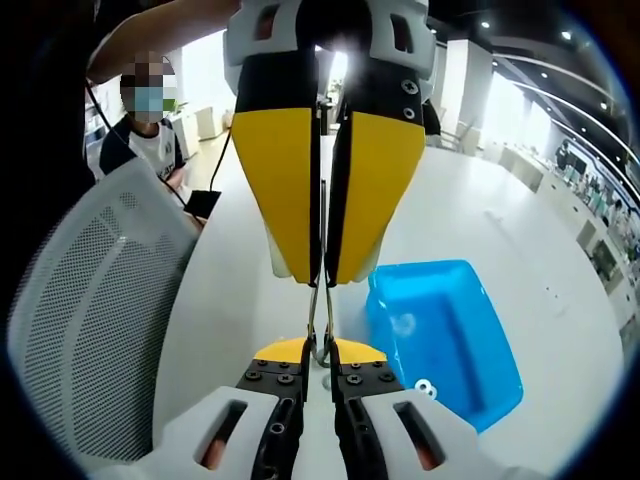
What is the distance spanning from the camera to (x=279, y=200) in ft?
0.162

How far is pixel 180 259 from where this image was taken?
9.90 inches

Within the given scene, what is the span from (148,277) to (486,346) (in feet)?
1.253

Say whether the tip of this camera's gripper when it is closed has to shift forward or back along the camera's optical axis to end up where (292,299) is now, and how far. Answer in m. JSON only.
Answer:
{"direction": "forward", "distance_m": 0.092}

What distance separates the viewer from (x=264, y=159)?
0.046 meters

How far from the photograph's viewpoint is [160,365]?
141 mm

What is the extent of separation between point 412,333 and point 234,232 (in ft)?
0.873

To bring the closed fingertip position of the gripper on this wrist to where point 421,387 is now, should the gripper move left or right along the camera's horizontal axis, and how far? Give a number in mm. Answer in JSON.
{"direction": "right", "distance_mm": 85}

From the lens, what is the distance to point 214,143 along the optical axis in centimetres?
304.4

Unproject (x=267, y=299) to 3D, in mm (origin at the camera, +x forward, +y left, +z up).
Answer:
(215, 58, -58)

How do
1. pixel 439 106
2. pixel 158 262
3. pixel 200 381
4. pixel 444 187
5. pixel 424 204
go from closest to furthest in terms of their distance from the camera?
pixel 200 381, pixel 158 262, pixel 424 204, pixel 444 187, pixel 439 106

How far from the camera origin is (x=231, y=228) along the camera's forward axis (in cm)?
29.9

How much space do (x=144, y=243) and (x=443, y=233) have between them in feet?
1.432

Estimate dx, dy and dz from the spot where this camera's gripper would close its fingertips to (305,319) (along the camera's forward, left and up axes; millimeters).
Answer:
(76, 21, -13)

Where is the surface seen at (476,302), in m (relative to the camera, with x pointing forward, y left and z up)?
(0.169, -0.157, -0.059)

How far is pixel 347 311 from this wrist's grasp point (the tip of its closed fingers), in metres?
0.086

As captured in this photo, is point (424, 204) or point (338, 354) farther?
point (424, 204)

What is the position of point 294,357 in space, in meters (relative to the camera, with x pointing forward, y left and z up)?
(0.082, 0.012, -0.049)

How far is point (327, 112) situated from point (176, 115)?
3317mm

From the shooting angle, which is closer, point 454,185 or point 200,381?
point 200,381

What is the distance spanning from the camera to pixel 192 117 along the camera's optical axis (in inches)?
96.92

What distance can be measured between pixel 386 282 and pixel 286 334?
10.7cm

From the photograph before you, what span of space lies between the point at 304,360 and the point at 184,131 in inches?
133.16

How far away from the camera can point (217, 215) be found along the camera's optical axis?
32.2cm

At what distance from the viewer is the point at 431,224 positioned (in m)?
0.323

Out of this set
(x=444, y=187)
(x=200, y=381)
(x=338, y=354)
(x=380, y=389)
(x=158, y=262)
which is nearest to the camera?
(x=380, y=389)
